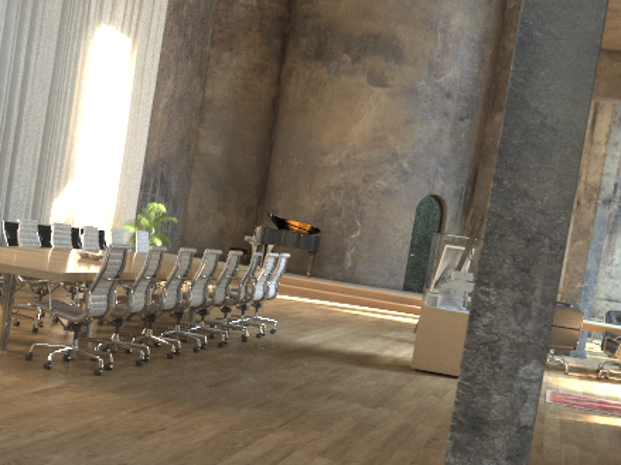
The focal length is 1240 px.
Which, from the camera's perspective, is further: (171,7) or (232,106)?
(232,106)

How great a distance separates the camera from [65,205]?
21.7 m

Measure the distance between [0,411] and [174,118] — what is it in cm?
2066

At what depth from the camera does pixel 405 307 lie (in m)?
25.6

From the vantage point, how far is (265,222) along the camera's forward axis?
30.0m

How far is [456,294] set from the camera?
74.2ft

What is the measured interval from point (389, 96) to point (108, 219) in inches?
305

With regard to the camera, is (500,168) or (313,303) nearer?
(500,168)

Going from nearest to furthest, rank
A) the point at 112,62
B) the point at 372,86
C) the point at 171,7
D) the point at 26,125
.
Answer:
the point at 26,125 → the point at 112,62 → the point at 171,7 → the point at 372,86

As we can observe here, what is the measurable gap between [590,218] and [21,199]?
9120 mm

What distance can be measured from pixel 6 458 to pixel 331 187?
2278 centimetres

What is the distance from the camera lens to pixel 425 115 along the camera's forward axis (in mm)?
28516

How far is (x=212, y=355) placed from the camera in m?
12.1

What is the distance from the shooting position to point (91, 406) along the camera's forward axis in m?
7.94

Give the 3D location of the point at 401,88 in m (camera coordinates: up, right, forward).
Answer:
(3.21, 2.00, 28.39)

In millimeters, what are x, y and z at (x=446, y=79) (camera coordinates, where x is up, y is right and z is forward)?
(3421, 3035, 28669)

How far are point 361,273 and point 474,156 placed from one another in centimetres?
396

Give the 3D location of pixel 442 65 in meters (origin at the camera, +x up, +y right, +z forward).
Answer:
(3.73, 2.93, 28.59)

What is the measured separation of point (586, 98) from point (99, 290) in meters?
4.29

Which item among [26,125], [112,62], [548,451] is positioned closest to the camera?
[548,451]

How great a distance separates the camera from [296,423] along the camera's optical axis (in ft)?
28.4

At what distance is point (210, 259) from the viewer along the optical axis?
12254 mm

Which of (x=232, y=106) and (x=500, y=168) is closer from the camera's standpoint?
(x=500, y=168)
